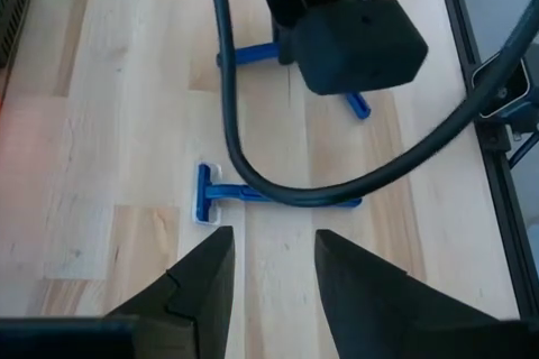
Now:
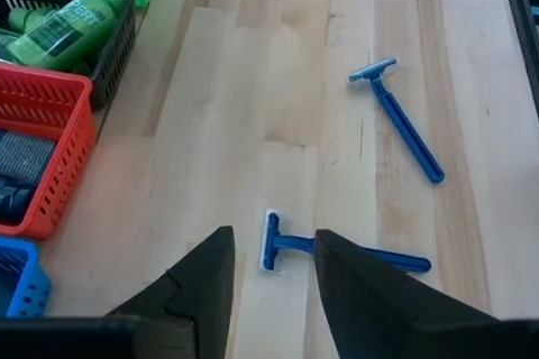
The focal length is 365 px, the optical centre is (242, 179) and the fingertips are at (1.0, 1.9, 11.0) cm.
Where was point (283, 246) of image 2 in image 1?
[216, 196]
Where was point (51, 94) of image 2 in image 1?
out of view
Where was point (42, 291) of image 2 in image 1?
out of view
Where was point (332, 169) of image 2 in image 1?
[262, 114]
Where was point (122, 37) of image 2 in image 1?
out of view
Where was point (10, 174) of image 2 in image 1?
out of view
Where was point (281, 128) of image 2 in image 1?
[206, 76]
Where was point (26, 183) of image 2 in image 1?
out of view
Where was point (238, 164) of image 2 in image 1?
[164, 117]
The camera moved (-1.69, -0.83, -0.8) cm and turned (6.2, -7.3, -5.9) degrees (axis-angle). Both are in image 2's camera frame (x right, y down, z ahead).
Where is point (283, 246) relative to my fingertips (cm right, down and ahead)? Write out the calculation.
Match in image 1: (216, 196)
Lens distortion: small
Without the rotation = (216, 196) rotated by (-6.2, 7.3, 5.9) degrees = (259, 235)
Parallax in x = 259 - 283 = -24 px
Pixels from centre = 259 - 242 = 17 px
Depth = (focal length * move right - pixels from centre * move ahead) / parallax = (365 * (-1.69) - 17 * (-0.8)) / (-24) = (-616.85 - (-13.6)) / (-24) = -603.25 / (-24) = 25.1 cm
Right of the camera = (x - centre x) * depth / focal length = (283 - 242) * 25.1 / 365 = 2.8 cm
Down from the camera = (y - centre y) * depth / focal length = (246 - 179) * 25.1 / 365 = 4.6 cm
Offset = (right, down, depth) - fingertips = (2.8, 4.6, 25.1) - (1.0, 1.9, 11.0) = (1.8, 2.7, 14.1) cm
Is that point where the fingertips would close? no
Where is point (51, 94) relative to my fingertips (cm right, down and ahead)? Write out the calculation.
Match in image 1: out of view, so can't triangulate
Depth by eye ≈ 25.7 cm
Right of the camera ≈ -13.6 cm
Down from the camera ≈ -6.0 cm
Offset = (right, down, depth) - fingertips = (-13.6, -6.0, 25.7) - (1.0, 1.9, 11.0) = (-14.6, -7.9, 14.7) cm
Is that point where the fingertips would close? no
